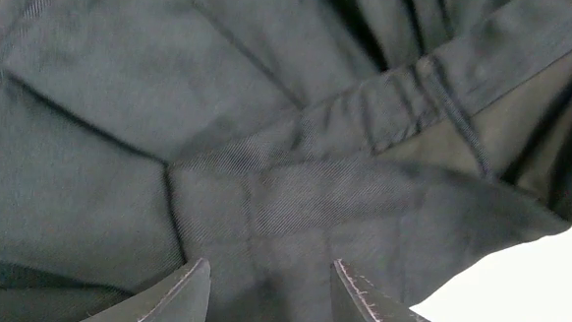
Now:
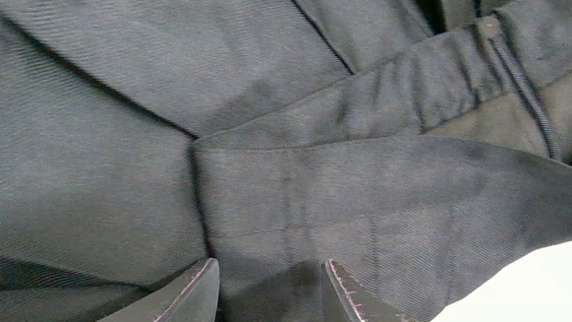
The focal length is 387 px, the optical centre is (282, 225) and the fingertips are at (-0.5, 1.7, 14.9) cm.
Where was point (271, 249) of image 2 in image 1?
[237, 257]
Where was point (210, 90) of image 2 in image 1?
[178, 125]
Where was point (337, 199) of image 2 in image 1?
[294, 212]
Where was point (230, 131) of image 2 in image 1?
[197, 157]
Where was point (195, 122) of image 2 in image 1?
[166, 152]
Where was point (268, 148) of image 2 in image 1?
[232, 170]
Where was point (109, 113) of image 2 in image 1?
[93, 148]
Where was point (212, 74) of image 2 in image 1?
[180, 113]
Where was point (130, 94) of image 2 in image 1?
[111, 131]
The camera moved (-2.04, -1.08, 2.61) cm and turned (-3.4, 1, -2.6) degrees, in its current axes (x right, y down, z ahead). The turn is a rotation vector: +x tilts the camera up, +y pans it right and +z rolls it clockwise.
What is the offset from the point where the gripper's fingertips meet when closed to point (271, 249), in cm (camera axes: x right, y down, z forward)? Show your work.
Match in image 1: (237, 257)
Lens distortion: small
Corrected for the turn = (237, 257) rotated by (3.4, -1, 2.6) degrees = (229, 232)
Parallax in x = 229 − 271 = -42 px
Pixels from centre = 229 − 282 = -53 px
Depth = (focal length × move right − pixels from centre × move ahead) ÷ parallax = (387 × (-2.04) − (-53) × 2.61) ÷ (-42) = (-789.48 − (-138.33)) ÷ (-42) = -651.15 ÷ (-42) = 15.5 cm
Right of the camera = (x − centre x) × depth ÷ focal length = (271 − 282) × 15.5 ÷ 387 = -0.4 cm
Down from the camera = (y − centre y) × depth ÷ focal length = (249 − 225) × 15.5 ÷ 387 = 1.0 cm
From the fingertips = (right, down, depth) − fingertips = (-0.4, 1.0, 15.5) − (-0.5, 1.7, 14.9) = (0.1, -0.7, 0.6) cm
Between the fingers? maybe
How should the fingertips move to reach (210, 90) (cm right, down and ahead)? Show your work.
Match in image 1: (178, 125)
Lens distortion: small
Corrected for the turn = (178, 125) rotated by (3.4, -1, 2.6) degrees = (174, 95)
Parallax in x = 174 − 210 = -36 px
Pixels from centre = 174 − 282 = -108 px
Depth = (focal length × move right − pixels from centre × move ahead) ÷ parallax = (387 × (-2.04) − (-108) × 2.61) ÷ (-36) = (-789.48 − (-281.88)) ÷ (-36) = -507.6 ÷ (-36) = 14.1 cm
Right of the camera = (x − centre x) × depth ÷ focal length = (210 − 282) × 14.1 ÷ 387 = -2.6 cm
Down from the camera = (y − centre y) × depth ÷ focal length = (90 − 225) × 14.1 ÷ 387 = -4.9 cm
From the fingertips = (right, down, depth) − fingertips = (-2.6, -4.9, 14.1) − (-0.5, 1.7, 14.9) = (-2.1, -6.6, -0.8) cm
Between the fingers? no
